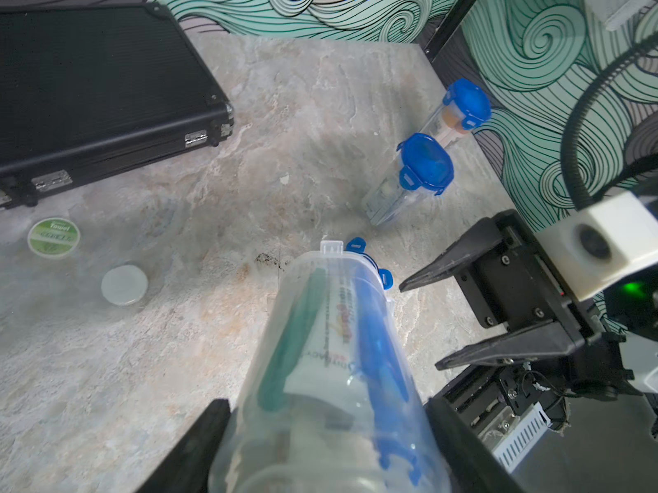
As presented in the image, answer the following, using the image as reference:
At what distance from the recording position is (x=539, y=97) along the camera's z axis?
661 mm

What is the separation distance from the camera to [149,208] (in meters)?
0.37

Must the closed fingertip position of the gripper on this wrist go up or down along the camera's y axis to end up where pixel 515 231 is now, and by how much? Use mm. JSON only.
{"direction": "up", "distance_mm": 63}

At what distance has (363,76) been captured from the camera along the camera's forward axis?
642mm

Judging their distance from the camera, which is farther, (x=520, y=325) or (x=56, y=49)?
(x=56, y=49)

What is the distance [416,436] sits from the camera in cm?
7.4

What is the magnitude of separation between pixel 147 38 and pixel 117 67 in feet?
0.22

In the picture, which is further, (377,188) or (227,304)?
(377,188)

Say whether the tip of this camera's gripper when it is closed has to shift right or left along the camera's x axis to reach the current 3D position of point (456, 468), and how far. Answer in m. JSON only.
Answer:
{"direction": "right", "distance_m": 0.033}

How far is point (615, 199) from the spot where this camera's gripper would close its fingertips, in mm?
170

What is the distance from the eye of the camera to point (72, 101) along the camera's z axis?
0.32 meters

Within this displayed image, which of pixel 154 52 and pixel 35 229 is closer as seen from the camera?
pixel 35 229

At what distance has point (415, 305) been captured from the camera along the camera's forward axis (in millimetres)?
477

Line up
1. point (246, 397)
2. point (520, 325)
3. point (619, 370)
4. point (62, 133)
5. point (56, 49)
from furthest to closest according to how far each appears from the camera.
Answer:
point (619, 370) > point (56, 49) > point (62, 133) > point (520, 325) > point (246, 397)

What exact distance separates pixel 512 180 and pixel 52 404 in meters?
0.96

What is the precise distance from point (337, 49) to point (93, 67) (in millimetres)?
483

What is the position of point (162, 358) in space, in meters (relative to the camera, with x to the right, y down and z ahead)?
(-0.197, 0.124, 0.321)

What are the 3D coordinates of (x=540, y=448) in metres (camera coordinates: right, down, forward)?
(0.352, 0.316, 0.461)

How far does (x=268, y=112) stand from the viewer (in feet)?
1.65

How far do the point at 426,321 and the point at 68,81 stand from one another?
58.1 cm

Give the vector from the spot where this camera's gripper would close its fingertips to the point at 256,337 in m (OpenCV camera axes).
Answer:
(-0.096, 0.062, 0.271)

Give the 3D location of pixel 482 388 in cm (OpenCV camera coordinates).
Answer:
(25.7, 22.3, 46.5)

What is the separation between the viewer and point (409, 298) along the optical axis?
1.562 feet

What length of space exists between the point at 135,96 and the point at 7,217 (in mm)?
197

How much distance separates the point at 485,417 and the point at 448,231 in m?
0.31

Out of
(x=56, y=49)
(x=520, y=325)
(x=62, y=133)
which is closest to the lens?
(x=520, y=325)

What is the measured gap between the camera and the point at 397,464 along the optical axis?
67 mm
